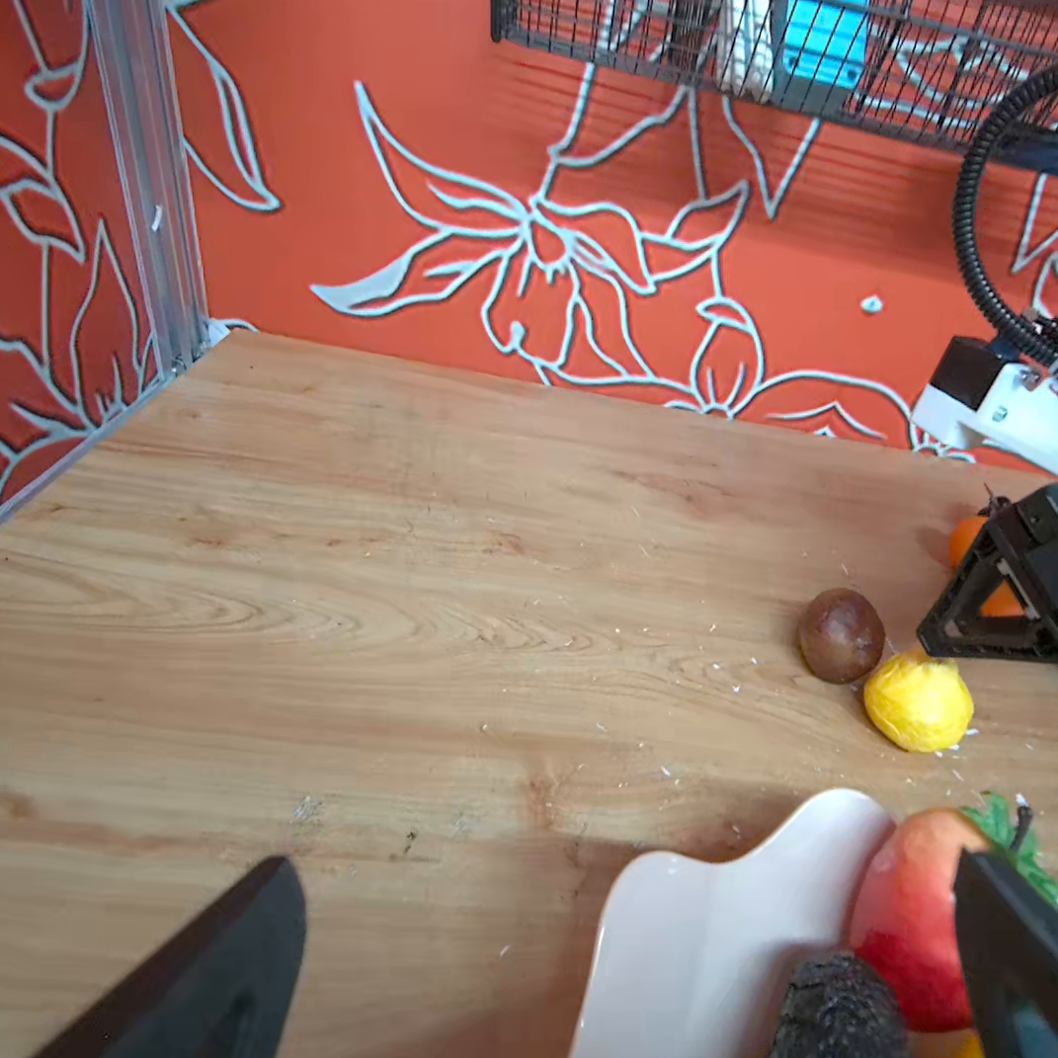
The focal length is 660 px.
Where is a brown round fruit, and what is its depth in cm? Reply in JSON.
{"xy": [842, 632], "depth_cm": 39.4}
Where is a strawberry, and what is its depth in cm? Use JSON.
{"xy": [901, 936], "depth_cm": 23.3}
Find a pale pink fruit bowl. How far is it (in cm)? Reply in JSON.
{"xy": [703, 936], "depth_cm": 24.3}
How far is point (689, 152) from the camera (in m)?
0.56
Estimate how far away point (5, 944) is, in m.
0.23
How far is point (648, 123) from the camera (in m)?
0.55
